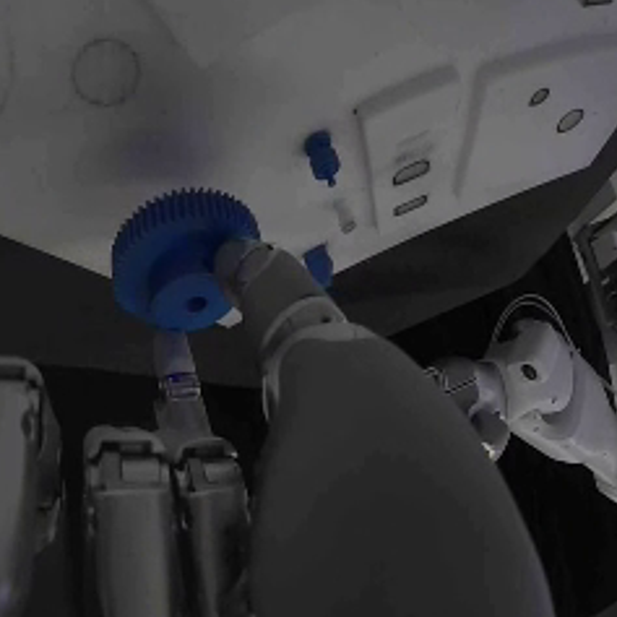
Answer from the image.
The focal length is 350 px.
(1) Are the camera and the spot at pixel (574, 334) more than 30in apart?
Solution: Yes.
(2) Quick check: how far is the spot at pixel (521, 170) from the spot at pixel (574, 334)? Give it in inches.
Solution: Roughly 50.6in in a straight line.
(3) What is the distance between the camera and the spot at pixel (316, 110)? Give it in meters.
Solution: Approximately 0.158m.
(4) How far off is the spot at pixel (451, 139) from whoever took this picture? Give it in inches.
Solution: It's about 7.8in away.
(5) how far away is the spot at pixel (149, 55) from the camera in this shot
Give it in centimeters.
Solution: It's 10.4cm away.
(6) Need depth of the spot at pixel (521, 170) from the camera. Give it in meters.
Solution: Close to 0.253m.
